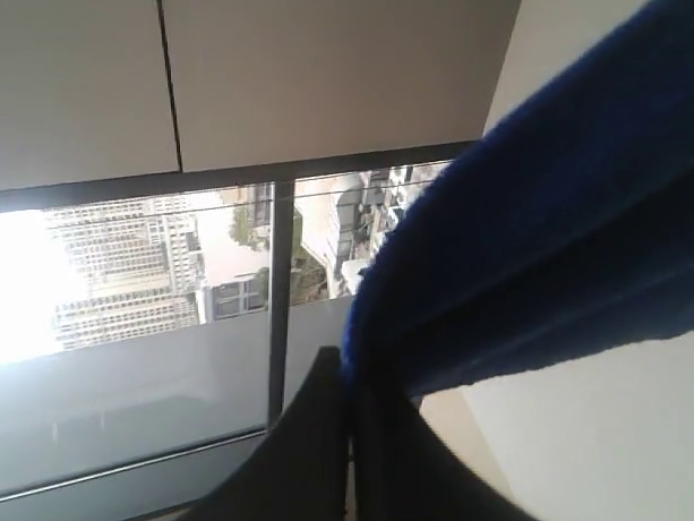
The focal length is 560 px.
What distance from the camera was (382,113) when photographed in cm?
114.7

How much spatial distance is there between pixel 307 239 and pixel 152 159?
50.8 cm

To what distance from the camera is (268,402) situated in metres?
1.865

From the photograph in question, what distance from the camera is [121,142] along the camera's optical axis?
1.000 m

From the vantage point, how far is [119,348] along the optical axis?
1.595 meters

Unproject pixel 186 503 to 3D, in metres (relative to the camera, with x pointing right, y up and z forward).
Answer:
(-0.627, -0.945, 2.226)

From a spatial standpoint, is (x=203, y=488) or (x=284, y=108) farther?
(x=203, y=488)

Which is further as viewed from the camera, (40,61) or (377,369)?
(40,61)

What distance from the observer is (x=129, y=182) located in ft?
3.551

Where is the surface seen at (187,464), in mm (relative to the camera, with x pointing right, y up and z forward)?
(-635, -811, 2263)

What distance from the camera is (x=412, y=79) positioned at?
1100 mm

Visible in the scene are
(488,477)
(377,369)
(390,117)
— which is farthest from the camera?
(390,117)

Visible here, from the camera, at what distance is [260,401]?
83.83 inches

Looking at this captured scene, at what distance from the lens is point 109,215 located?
1190mm

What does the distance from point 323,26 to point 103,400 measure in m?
1.382

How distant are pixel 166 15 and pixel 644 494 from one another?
34.45 inches

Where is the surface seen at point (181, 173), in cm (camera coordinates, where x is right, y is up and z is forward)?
(-32.9, 17.3, 110.3)

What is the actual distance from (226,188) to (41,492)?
1.590 metres

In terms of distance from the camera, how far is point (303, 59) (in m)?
0.988

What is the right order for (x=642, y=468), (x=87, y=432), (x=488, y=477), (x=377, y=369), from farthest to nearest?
(x=87, y=432) > (x=488, y=477) > (x=642, y=468) > (x=377, y=369)

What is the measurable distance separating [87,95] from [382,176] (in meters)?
0.684

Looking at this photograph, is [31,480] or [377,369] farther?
[31,480]

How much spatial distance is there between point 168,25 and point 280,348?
101.7 centimetres
